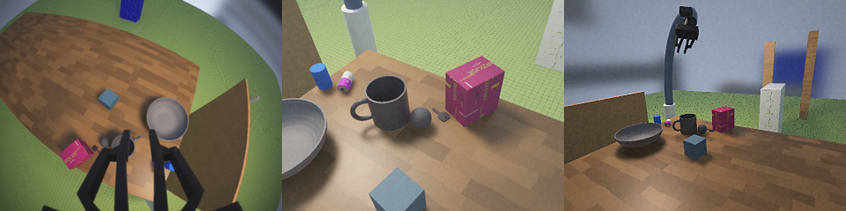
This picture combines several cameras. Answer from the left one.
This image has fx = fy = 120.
**What distance is the key at (95, 148) from the camera at, in millimetres? Just the number.**
441

**Check whether the distance from the camera to the cylinder at (168, 166) exceeds 310 mm.**
yes

**How far does the camera sit from the cube at (108, 99), in millimetres? Just the number.**
468

**Which is farther from the spot the photo was taken from, the box at (76, 154) or the bowl at (167, 119)?**
bowl

**Depth estimate for the surface at (185, 123), please. Measure in millimetres. Just the number.**
509

**What is the depth separation between the surface at (157, 50) and the surface at (260, 178), the farther of the two, in millimetres? Just the number.**
489

**What's the z-distance of the ball at (104, 142) from the camera, in millimetres? Just the number.**
422

